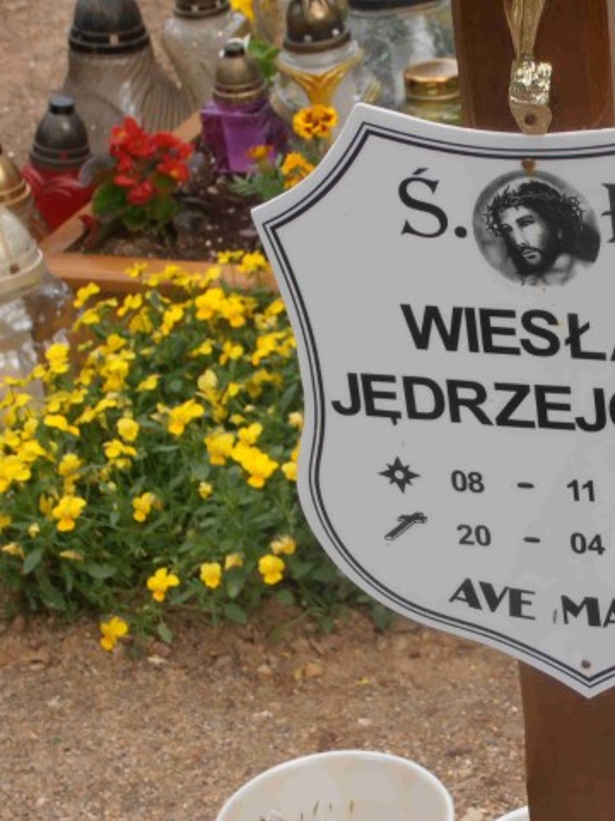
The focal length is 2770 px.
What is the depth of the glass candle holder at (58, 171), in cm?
340.0
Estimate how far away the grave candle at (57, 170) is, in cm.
340.0
